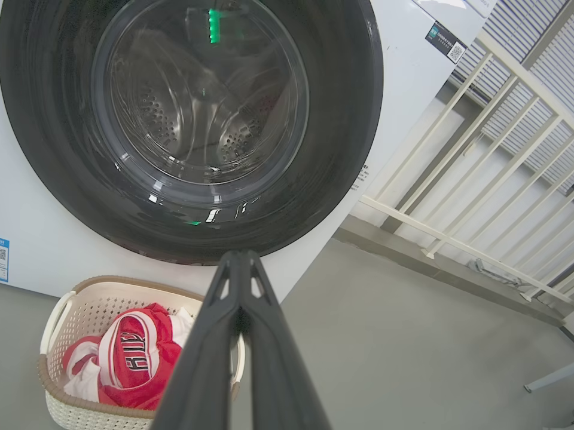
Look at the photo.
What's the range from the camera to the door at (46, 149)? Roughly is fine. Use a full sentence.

The door at (46, 149) lies at roughly 370 millimetres from the camera.

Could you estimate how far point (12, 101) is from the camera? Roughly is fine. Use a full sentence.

The distance between the camera and point (12, 101) comes out to 323 millimetres.

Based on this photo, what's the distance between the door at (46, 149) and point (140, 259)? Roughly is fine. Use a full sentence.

In the real scene, the door at (46, 149) and point (140, 259) are separated by 239 millimetres, point to point.

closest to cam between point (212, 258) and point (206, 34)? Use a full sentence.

Comparing how far point (212, 258) and point (206, 34) are from the camera, the nearer is point (206, 34).

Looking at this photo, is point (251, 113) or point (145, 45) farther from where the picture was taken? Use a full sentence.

Comparing how far point (251, 113) and point (145, 45) are from the camera, the farther is point (251, 113).

